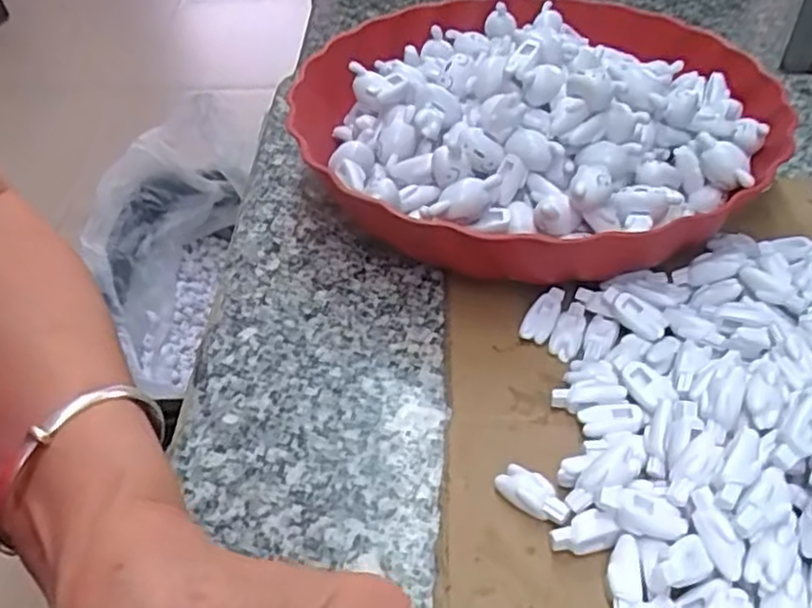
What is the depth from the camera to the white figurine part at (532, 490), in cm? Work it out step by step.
Edge pixels: (498, 474), (565, 521)
True size across the view ≈ 2.9 cm
Apparent size = √((565 − 498)² + (521 − 474)²) = 82 px
Focal length ≈ 730 px
Depth = focal length × true size / apparent size = 730 × 2.9 / 82 = 25.8 cm
